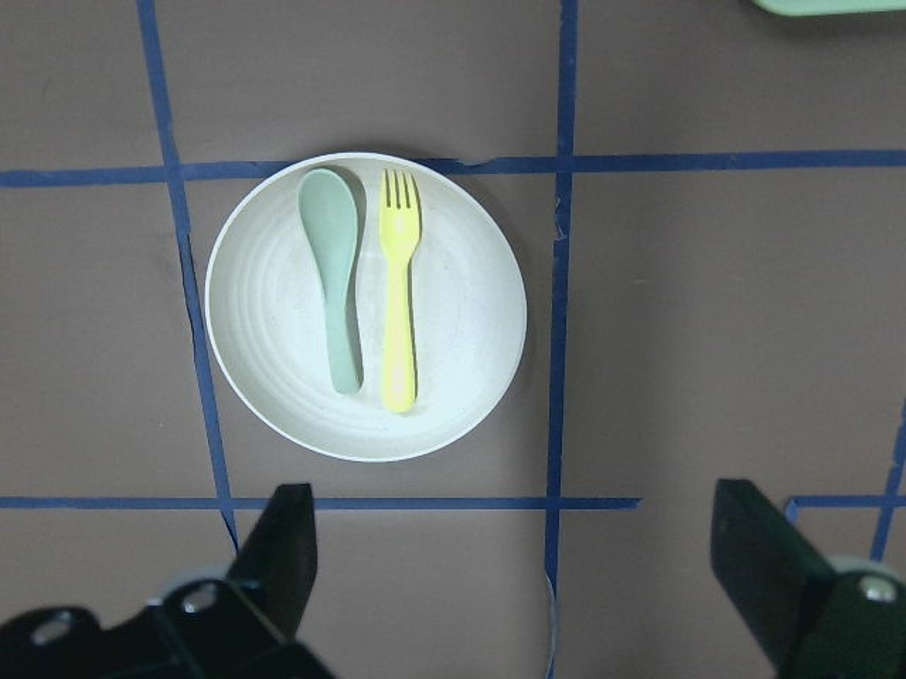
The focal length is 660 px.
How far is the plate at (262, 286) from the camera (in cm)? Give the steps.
True size ≈ 19.8 cm
Edge pixels: (205, 306), (525, 306)
Apparent size = 525 − 205 = 320 px
Depth = focal length × true size / apparent size = 660 × 19.8 / 320 = 40.8 cm
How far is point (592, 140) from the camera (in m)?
0.394
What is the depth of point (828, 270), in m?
0.417
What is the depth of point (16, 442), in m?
0.471
